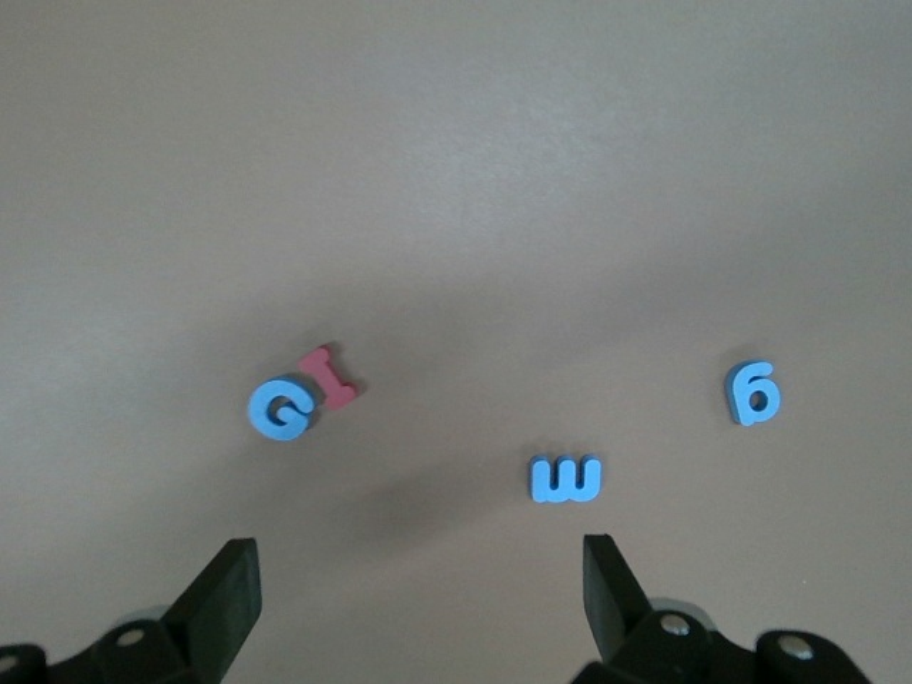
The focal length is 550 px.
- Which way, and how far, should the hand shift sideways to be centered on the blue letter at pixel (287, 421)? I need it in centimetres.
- About 7.5 centimetres to the left.
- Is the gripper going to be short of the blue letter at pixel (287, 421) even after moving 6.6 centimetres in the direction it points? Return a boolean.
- true
